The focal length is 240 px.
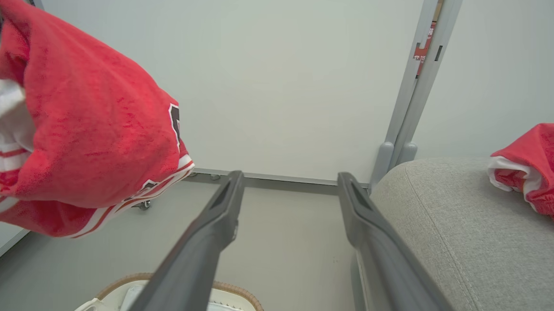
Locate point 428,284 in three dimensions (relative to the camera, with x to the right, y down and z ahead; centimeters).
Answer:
(4.0, 3.3, 5.6)

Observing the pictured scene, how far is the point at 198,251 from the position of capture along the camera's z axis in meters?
0.070

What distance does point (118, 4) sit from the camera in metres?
0.631

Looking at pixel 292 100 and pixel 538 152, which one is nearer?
pixel 538 152

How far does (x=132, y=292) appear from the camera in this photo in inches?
16.11

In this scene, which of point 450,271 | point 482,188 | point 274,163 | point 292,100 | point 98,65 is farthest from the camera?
point 274,163

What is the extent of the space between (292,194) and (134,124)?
726 mm

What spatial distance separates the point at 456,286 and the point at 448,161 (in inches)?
9.79

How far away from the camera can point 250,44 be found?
0.635 metres

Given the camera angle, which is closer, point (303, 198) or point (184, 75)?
point (184, 75)

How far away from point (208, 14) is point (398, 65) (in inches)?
19.54

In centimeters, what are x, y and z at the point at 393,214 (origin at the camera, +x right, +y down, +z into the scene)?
(19.0, 9.6, 36.5)

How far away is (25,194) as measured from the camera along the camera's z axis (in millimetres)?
130

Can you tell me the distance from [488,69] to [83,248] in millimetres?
1210

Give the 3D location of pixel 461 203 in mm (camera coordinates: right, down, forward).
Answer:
(255, 66, 304)

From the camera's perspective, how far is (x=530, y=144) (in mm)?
266

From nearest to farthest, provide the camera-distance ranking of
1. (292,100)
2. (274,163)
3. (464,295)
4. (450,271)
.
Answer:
1. (464,295)
2. (450,271)
3. (292,100)
4. (274,163)

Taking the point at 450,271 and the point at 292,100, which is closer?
the point at 450,271

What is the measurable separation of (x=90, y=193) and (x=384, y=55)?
2.153 ft

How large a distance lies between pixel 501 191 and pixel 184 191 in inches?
34.77

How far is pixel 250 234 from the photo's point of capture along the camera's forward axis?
70.2cm

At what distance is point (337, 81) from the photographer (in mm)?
646

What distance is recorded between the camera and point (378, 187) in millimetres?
470
